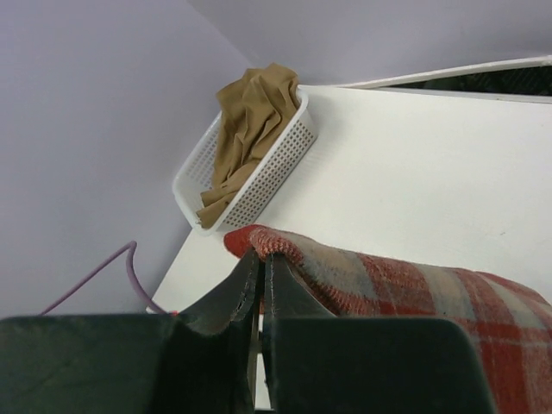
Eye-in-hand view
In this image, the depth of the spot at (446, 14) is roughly 19 in.
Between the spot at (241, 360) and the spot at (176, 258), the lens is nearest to the spot at (241, 360).
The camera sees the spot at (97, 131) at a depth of 28 in.
